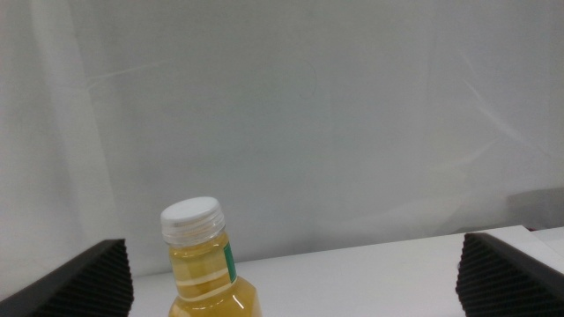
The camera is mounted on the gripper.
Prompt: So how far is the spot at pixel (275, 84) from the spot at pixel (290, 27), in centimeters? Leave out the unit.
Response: 7.4

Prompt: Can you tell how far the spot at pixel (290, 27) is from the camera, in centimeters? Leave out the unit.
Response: 51.4

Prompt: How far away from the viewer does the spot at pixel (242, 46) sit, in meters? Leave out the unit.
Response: 0.521

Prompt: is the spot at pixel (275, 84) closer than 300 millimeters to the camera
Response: No.

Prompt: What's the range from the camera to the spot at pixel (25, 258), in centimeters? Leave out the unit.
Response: 61.3

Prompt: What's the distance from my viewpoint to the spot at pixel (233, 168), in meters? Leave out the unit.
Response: 0.572

